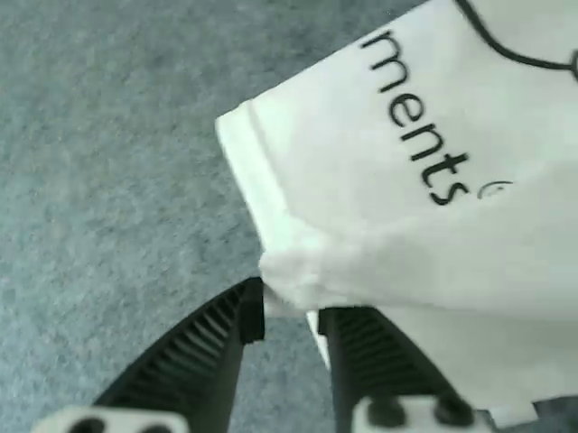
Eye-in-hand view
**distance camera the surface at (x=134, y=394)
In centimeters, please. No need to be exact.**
8 centimeters

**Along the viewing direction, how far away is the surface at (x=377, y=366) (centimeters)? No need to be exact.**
9 centimeters

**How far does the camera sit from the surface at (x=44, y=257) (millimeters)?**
173 millimeters

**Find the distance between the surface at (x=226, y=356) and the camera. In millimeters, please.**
98 millimeters

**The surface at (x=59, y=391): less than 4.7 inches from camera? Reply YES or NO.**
NO

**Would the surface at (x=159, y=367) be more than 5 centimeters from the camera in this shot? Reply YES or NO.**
YES

